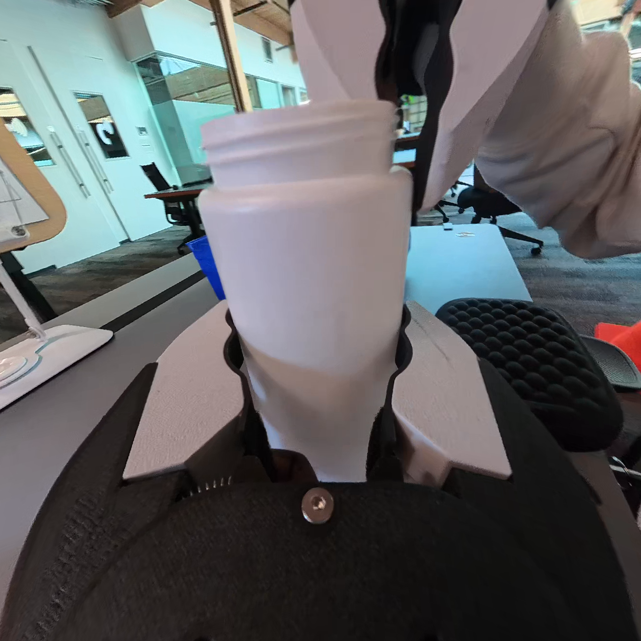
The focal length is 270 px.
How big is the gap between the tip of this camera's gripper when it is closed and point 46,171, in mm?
5226

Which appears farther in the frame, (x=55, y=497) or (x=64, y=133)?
(x=64, y=133)

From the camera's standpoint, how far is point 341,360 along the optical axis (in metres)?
0.09

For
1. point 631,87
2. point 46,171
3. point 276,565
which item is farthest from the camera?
point 46,171

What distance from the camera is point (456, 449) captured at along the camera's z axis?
0.06 meters

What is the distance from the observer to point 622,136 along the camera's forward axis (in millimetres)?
187

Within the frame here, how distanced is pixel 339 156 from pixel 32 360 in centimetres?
50.1

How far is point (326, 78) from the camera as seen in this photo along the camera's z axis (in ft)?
0.24

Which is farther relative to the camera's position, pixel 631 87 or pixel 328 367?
pixel 631 87

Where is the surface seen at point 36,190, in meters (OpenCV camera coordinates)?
(-0.374, -0.172, 0.354)

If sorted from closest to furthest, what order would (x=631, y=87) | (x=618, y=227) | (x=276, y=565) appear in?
(x=276, y=565)
(x=631, y=87)
(x=618, y=227)

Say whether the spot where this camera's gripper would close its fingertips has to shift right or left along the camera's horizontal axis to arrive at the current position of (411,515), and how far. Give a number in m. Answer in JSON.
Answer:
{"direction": "right", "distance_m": 0.017}

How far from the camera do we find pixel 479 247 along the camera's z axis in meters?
0.49

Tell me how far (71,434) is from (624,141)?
513 millimetres

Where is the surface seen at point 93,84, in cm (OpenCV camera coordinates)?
(-323.2, -336.0, 383.1)

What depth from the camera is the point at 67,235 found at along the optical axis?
373.9 centimetres

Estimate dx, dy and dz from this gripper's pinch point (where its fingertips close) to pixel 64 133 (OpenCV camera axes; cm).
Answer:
(-342.4, -249.8, 346.0)

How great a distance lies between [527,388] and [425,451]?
0.628 ft

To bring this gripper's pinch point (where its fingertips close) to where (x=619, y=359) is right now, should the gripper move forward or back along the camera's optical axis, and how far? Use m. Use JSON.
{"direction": "forward", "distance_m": 0.205}

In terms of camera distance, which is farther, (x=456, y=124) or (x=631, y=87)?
(x=631, y=87)

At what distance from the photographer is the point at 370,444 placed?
119 mm

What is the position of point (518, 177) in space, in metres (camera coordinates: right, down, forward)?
(0.159, -0.115, 0.215)

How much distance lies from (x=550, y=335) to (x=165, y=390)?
1.009 ft

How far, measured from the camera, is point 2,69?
3.07 metres

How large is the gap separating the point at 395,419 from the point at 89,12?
645.9 centimetres

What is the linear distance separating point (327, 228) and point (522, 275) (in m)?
2.14

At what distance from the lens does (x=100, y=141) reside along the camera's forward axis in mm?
3984
